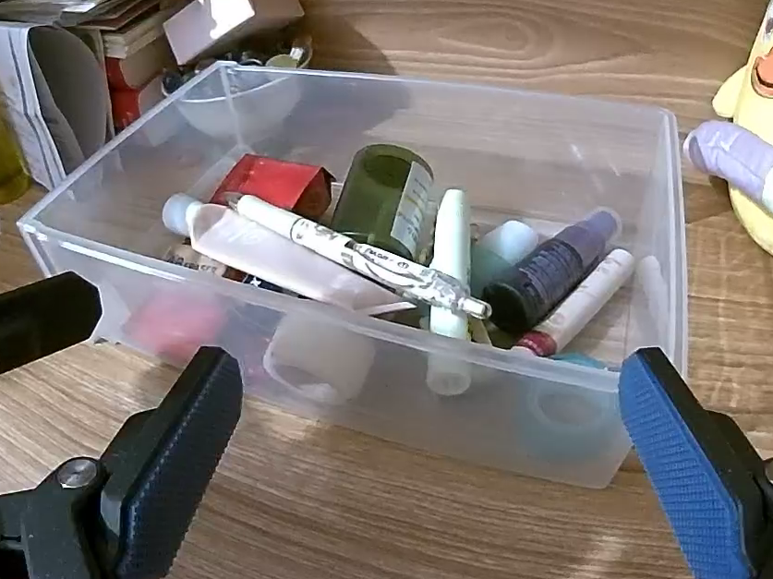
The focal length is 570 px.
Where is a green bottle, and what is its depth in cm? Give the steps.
Pixel: (382, 199)
Endpoints: (344, 182), (427, 210)
Span in the image = √((427 − 344)² + (210 − 182)²) = 88 px
Actual span ≈ 4.1 cm
Depth = focal length × actual span ÷ span in the image = 570 × 4.1 ÷ 88 = 26.6 cm
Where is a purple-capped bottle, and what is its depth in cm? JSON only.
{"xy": [557, 265], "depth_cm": 24.3}
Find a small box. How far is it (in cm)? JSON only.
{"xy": [249, 3], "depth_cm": 33.2}
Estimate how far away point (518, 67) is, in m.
0.384
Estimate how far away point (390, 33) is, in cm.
39.5
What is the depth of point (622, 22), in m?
0.343
